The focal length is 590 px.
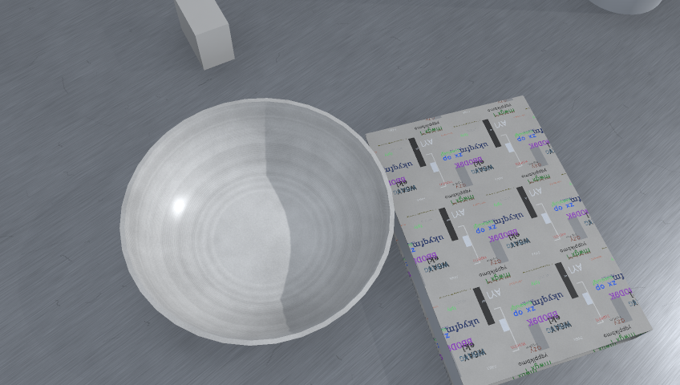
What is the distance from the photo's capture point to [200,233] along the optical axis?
42.3cm

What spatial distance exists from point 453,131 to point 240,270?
0.620 ft

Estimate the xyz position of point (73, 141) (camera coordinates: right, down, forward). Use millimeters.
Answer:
(-209, -40, 460)

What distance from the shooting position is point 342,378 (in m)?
0.39

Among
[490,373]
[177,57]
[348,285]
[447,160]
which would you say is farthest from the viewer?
[177,57]

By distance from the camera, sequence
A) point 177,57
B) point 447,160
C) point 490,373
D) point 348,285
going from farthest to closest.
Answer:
point 177,57 > point 447,160 > point 348,285 > point 490,373

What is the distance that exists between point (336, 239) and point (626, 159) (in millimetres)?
247

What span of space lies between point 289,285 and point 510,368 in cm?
15.4

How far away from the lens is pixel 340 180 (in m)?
0.43

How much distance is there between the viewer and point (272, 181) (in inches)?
17.52

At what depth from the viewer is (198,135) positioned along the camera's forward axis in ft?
1.40

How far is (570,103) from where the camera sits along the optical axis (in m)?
0.50

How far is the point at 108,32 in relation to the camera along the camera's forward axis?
51.2 cm

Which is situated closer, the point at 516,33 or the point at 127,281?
the point at 127,281

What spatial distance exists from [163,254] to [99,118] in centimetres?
14.4

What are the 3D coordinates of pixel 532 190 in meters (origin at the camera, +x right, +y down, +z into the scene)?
(0.139, -0.001, 0.425)

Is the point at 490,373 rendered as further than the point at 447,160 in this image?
No

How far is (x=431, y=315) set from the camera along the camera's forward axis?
39.7cm

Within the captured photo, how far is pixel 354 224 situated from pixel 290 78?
5.99 inches

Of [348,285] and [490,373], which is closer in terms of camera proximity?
[490,373]

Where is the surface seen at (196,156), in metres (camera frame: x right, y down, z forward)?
(-0.105, -0.026, 0.430)

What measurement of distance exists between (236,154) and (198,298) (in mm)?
113

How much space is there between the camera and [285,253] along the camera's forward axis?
420 millimetres
